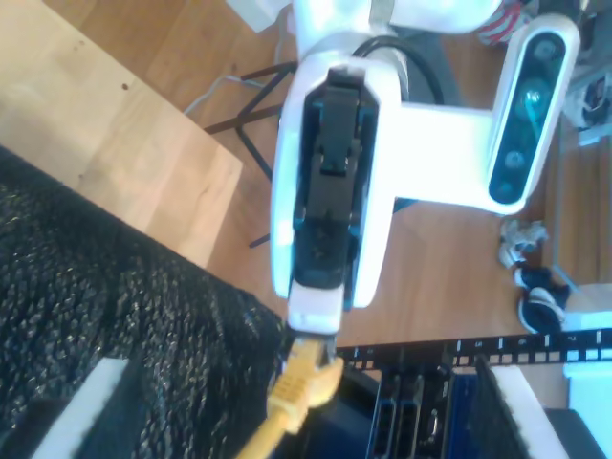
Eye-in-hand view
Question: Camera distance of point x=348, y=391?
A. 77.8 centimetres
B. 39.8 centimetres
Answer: A

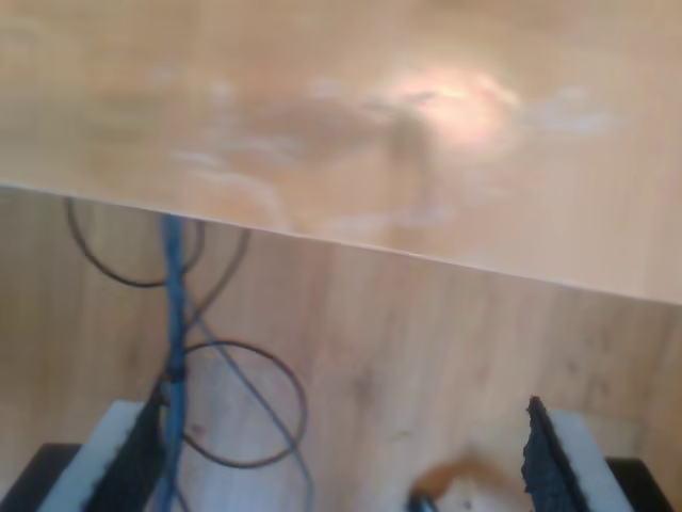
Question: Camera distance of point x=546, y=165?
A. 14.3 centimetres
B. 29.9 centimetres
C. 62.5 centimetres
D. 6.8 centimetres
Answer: B

